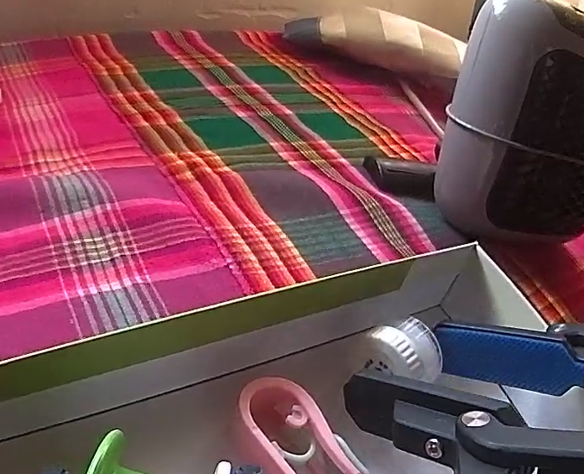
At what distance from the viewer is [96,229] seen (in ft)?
0.648

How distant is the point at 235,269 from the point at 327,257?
1.72 inches

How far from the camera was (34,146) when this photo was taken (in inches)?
9.43

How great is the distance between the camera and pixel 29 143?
0.241 meters

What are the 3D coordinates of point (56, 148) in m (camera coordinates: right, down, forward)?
(-0.116, -0.049, 0.242)

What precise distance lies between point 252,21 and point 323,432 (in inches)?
17.47

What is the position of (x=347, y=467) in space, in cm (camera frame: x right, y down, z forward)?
(1.7, 6.0, 12.8)

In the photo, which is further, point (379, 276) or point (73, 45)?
point (73, 45)

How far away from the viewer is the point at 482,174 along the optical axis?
23.8 centimetres

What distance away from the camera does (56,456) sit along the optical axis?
122 millimetres

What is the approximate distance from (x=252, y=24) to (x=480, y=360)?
419 mm

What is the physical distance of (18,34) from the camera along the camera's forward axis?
376mm

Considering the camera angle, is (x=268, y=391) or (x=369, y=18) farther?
(x=369, y=18)

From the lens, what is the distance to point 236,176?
0.249 meters

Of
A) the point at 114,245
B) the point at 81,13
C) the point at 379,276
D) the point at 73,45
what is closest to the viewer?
the point at 379,276

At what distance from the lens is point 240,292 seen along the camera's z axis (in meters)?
0.192

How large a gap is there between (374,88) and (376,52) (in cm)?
3.5

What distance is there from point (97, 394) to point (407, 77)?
38.3cm

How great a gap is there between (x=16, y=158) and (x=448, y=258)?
0.659 ft

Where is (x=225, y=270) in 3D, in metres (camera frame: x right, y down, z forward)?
(-0.026, 0.013, 0.199)

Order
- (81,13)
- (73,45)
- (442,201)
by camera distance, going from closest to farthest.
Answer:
(442,201)
(73,45)
(81,13)

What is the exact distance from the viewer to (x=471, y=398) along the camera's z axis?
4.75 inches

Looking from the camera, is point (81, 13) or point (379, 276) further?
point (81, 13)
